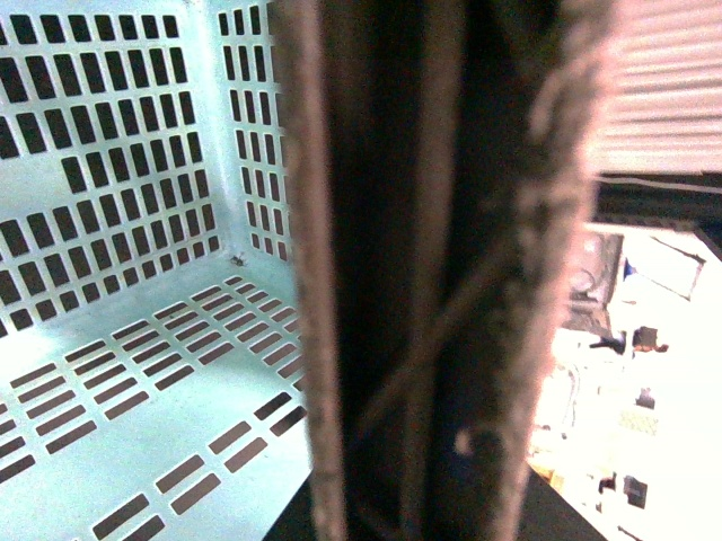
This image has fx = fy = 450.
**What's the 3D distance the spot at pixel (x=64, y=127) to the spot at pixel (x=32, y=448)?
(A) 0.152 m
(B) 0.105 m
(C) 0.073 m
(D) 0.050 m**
(C) 0.073 m

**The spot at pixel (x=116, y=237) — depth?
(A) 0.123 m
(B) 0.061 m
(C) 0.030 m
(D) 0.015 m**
(A) 0.123 m

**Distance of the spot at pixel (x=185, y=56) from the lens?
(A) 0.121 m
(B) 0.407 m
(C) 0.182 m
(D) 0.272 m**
(A) 0.121 m

